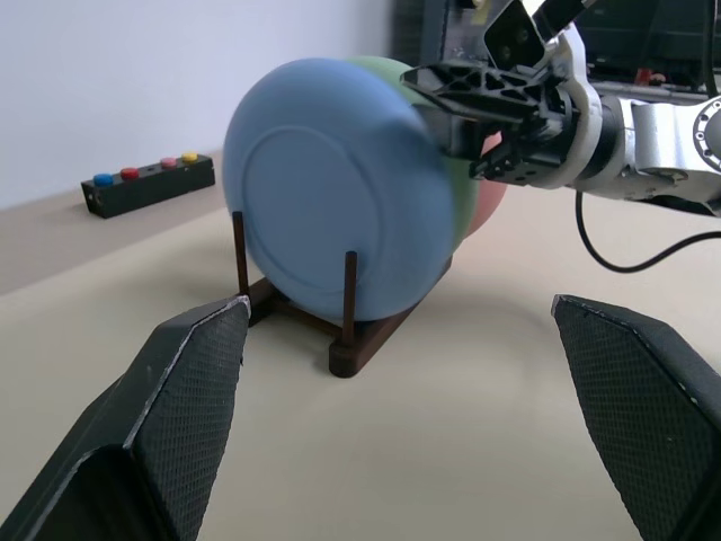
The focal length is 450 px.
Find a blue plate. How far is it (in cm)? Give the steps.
Location: (334, 169)
Opposite edges: (278, 69), (399, 311)
Size in the image = sqrt((399 - 278)**2 + (311 - 69)**2) = 271 px
Actual size ~ 17.2 cm
Depth = focal length * actual size / size in the image = 450 * 17.2 / 271 = 28.6 cm
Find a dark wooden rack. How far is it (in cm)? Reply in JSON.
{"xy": [358, 340], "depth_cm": 31.1}
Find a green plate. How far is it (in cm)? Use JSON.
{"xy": [386, 68], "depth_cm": 27.7}
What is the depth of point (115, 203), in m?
0.520
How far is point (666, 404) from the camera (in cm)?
6.6
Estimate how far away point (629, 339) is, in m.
0.074
